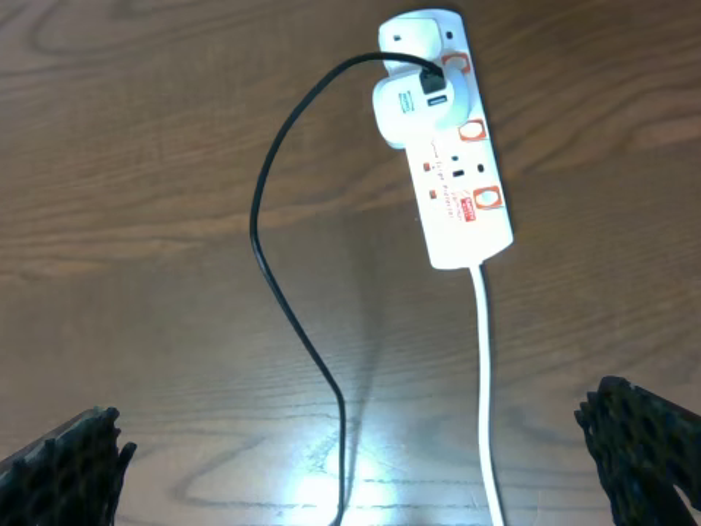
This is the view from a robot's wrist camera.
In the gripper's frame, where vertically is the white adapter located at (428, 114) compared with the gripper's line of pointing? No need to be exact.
up 25 mm

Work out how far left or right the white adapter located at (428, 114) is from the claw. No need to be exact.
right 66 mm

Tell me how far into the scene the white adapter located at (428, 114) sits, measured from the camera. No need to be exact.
341 mm

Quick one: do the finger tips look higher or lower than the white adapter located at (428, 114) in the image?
lower

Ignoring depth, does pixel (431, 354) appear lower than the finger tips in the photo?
no

